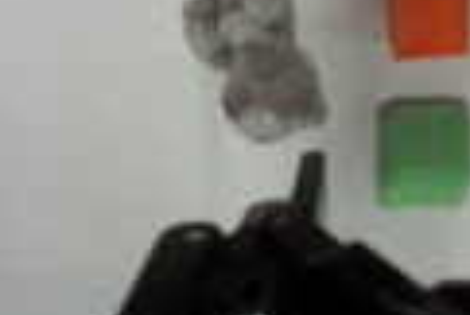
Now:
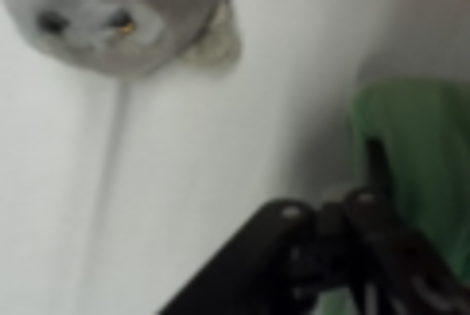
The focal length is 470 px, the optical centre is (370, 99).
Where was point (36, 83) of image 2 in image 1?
[233, 139]
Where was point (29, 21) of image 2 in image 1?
[255, 137]
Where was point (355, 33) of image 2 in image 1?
[381, 93]
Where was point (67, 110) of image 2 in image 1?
[250, 149]
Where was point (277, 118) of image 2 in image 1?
[350, 137]
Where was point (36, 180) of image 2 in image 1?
[242, 181]
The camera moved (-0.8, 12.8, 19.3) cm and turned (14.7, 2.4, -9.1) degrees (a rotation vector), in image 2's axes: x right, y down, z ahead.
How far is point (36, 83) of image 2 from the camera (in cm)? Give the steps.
Same point in image 1: (233, 139)
Lens distortion: small
With the camera's turn undone = (233, 139) rotated by (-14.7, -2.4, 9.1) degrees = (189, 241)
Parallax in y = 241 - 83 = 158 px
Pixels from centre = 241 - 99 = 142 px
Depth = (focal length * move down - pixels from centre * move ahead) / parallax = (470 * 12.8 - 142 * 19.3) / 158 = (6016 - 2740.6) / 158 = 3275.4 / 158 = 20.7 cm
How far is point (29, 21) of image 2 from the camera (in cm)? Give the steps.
Same point in image 1: (255, 137)
Lens distortion: small
With the camera's turn undone = (255, 137) rotated by (-14.7, -2.4, 9.1) degrees = (213, 242)
Parallax in y = 242 - 21 = 221 px
Pixels from centre = 242 - 99 = 143 px
Depth = (focal length * move down - pixels from centre * move ahead) / parallax = (470 * 12.8 - 143 * 19.3) / 221 = (6016 - 2759.9) / 221 = 3256.1 / 221 = 14.7 cm
